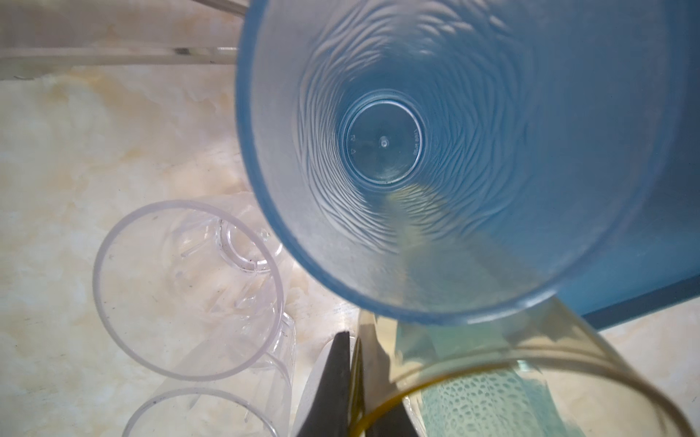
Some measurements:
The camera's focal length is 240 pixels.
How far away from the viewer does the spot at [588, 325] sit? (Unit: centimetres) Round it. Around 22 centimetres
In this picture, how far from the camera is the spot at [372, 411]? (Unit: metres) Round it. Around 0.06 metres
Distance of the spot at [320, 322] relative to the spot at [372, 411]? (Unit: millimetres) Around 161 millimetres
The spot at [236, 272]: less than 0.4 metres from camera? Yes
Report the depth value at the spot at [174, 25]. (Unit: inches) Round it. Around 6 inches
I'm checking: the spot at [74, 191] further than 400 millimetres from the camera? No
